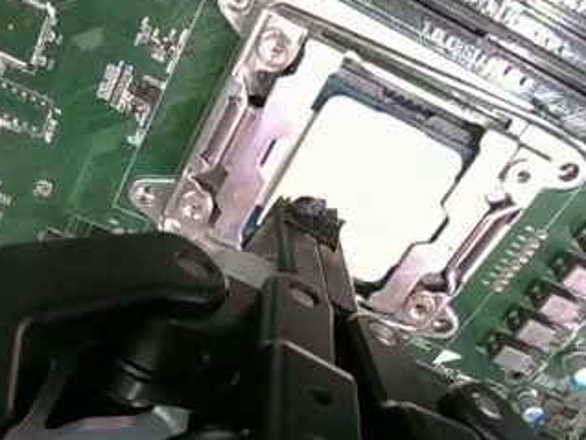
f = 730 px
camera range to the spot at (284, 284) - 12.0 centimetres
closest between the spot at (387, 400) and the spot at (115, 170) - the spot at (387, 400)
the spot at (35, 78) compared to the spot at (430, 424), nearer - the spot at (430, 424)
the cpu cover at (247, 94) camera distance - 17.8 centimetres
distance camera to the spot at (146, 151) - 19.0 centimetres
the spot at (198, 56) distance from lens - 17.8 centimetres
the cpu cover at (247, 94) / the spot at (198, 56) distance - 1.5 centimetres
